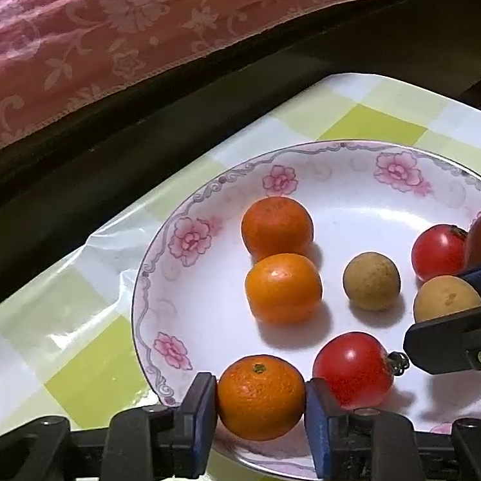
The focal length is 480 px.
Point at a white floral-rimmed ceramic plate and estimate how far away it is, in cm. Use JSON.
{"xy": [340, 196], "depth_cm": 25.5}
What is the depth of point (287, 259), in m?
0.20
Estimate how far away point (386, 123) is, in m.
0.31
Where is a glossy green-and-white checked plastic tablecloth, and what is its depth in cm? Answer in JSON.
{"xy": [44, 344], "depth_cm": 22.9}
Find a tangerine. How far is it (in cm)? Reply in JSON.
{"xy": [261, 396], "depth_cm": 14.4}
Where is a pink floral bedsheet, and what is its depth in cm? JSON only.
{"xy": [64, 21], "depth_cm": 22.4}
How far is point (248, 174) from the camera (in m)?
0.25
